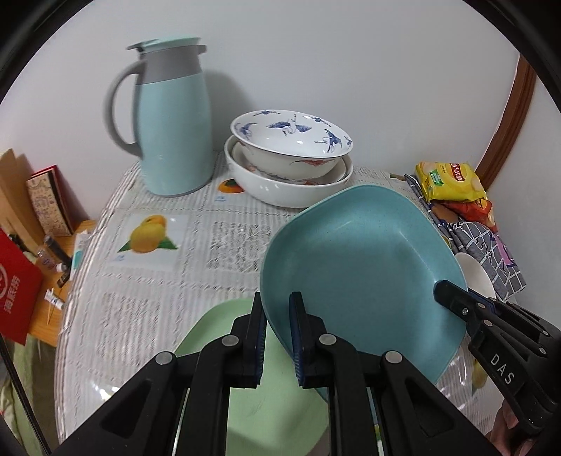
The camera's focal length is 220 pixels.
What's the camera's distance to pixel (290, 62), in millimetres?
271

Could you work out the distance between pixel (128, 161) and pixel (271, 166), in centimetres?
35

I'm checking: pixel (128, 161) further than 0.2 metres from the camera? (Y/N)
Y

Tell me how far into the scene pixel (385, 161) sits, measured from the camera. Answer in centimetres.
44

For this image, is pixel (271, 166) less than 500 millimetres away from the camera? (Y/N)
Y

